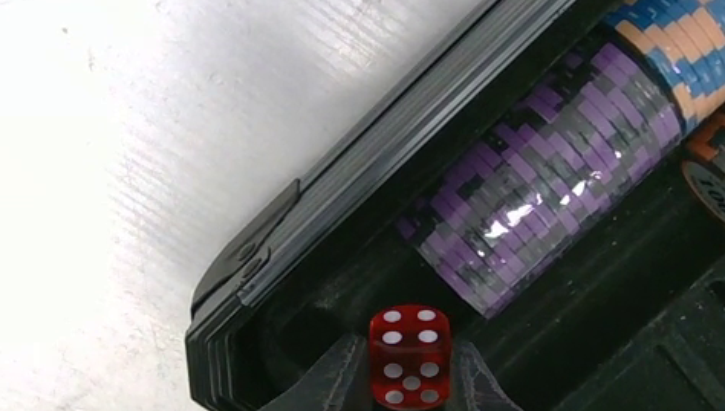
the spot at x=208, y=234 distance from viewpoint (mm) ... 194
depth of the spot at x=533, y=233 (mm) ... 155
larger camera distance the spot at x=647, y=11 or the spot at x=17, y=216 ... spot at x=17, y=216
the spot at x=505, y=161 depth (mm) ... 155
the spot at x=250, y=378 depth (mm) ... 158
